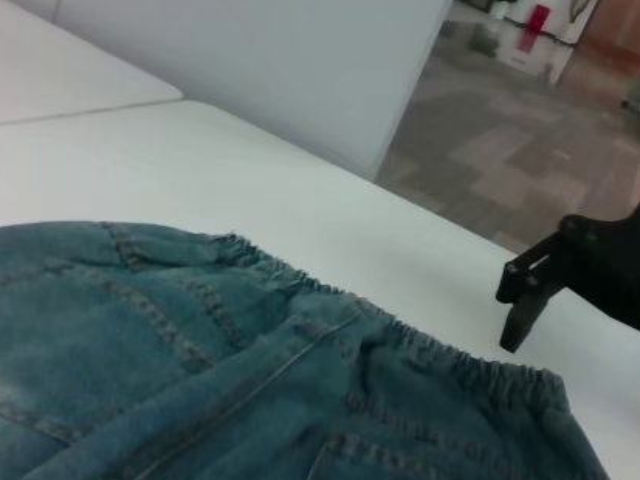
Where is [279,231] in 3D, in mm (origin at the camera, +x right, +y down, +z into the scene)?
(-29, -6, 688)

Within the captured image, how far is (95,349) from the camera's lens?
16.38 inches

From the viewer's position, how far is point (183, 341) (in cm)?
44.0

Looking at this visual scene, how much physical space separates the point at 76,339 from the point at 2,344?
3.2 centimetres

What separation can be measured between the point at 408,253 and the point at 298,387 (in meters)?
0.34

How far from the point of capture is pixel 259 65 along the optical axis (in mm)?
941

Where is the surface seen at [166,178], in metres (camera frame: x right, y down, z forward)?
(-0.114, -0.045, 0.697)

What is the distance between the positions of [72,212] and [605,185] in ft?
13.69

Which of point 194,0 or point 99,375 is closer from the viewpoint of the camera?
point 99,375

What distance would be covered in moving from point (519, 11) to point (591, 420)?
5541mm

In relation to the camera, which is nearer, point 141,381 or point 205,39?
point 141,381

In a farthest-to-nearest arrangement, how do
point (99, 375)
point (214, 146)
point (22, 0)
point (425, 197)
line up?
1. point (425, 197)
2. point (22, 0)
3. point (214, 146)
4. point (99, 375)

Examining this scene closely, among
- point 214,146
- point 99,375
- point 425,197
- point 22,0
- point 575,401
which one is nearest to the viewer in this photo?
point 99,375

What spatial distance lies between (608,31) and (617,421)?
5929 millimetres

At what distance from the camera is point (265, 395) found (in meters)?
0.41

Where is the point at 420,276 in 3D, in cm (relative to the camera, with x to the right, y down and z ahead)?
(7.6, 2.7, 70.9)

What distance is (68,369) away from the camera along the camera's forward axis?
1.306 ft

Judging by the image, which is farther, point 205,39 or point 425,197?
point 425,197

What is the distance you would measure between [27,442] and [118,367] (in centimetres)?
6.5

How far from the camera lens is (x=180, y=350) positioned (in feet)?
1.42

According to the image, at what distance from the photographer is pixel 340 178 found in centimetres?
86.6

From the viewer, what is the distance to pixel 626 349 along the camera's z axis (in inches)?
28.85

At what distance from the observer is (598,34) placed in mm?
6110
